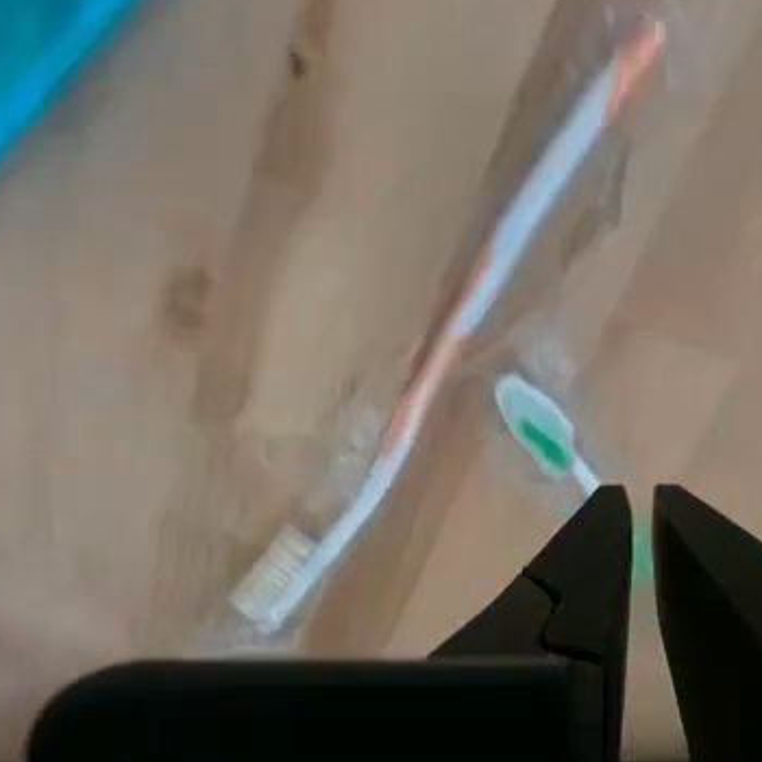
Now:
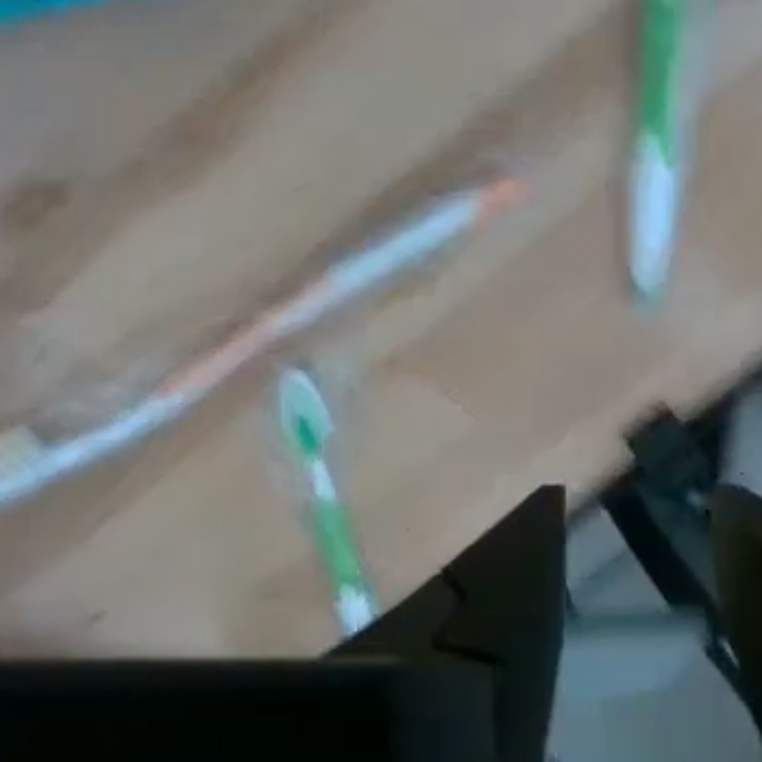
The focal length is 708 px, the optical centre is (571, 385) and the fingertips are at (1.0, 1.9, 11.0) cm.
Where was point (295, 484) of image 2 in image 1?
[565, 500]
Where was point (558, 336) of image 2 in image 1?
out of view
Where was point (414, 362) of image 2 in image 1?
[640, 319]
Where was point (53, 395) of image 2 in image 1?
[299, 486]
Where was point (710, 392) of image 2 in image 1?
out of view
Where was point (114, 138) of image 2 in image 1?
[217, 189]
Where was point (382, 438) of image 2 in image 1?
[637, 420]
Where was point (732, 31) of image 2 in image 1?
out of view
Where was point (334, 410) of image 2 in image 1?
[565, 405]
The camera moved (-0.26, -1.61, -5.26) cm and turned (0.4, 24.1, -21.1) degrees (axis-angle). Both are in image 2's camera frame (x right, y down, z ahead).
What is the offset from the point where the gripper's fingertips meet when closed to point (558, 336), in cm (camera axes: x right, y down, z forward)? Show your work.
Same point in image 1: out of view, so can't triangulate
Estimated depth: about 25.9 cm
Right of the camera = (x - centre x) * depth / focal length = (558 - 571) * 25.9 / 708 = -0.5 cm
Down from the camera = (y - centre y) * depth / focal length = (336 - 385) * 25.9 / 708 = -1.8 cm
From the fingertips = (right, down, depth) - fingertips = (-0.5, -1.8, 25.9) - (1.0, 1.9, 11.0) = (-1.5, -3.7, 14.9) cm
Would the fingertips close on that exact spot? no
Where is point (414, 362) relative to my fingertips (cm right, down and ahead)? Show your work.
Same point in image 1: (640, 319)
Lens distortion: small
Corrected for the turn = (640, 319) rotated by (-0.4, -24.1, 21.1) degrees = (361, 295)
Shift in y = 295 - 362 = -67 px
Pixels from centre = 295 - 385 = -90 px
Depth = (focal length * move down - pixels from centre * move ahead) / shift = (708 * (-1.61) - (-90) * (-5.26)) / (-67) = (-1139.88 - 473.4) / (-67) = -1613.28 / (-67) = 24.1 cm
Right of the camera = (x - centre x) * depth / focal length = (414 - 571) * 24.1 / 708 = -5.3 cm
Down from the camera = (y - centre y) * depth / focal length = (362 - 385) * 24.1 / 708 = -0.8 cm
From the fingertips = (right, down, depth) - fingertips = (-5.3, -0.8, 24.1) - (1.0, 1.9, 11.0) = (-6.3, -2.7, 13.1) cm
Would the fingertips close on that exact spot? no
